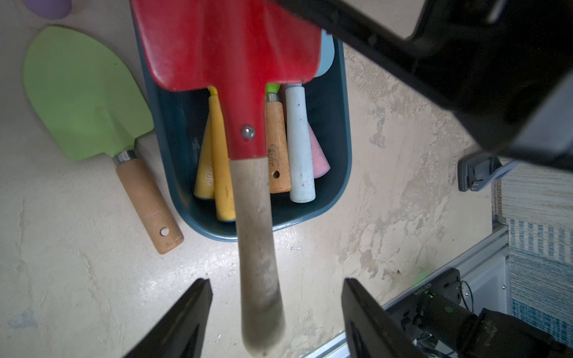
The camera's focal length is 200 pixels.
How far does the camera sit from pixel [315, 183]? Tell me briefly. Answer: Pixel [315, 183] lies at roughly 8.7 in from the camera.
Tell me the distance from the viewpoint to the green shovel at pixel [84, 95]. Use a full sentence. Answer: The camera sees the green shovel at pixel [84, 95] at a depth of 6.2 in.
Guess how far the red shovel at pixel [229, 45] is from the lens. Use a full sentence. Answer: The red shovel at pixel [229, 45] appears at a camera distance of 2.8 in.
What distance separates pixel [211, 311] from the camera? Tell me briefly. Answer: The camera is separated from pixel [211, 311] by 8.8 in.
How much distance lies between the storage box at pixel [342, 155] and the green shovel at pixel [84, 95], point to point? Use a full sentence. Answer: The straight-line distance between the storage box at pixel [342, 155] and the green shovel at pixel [84, 95] is 9.1 in.
what's the real distance pixel [211, 311] to the red shovel at pixel [229, 45]
Use a full sentence. Answer: The red shovel at pixel [229, 45] lies at a distance from pixel [211, 311] of about 9.6 in.
depth of the storage box at pixel [342, 155]
Use a full sentence. Answer: The storage box at pixel [342, 155] appears at a camera distance of 8.0 in.
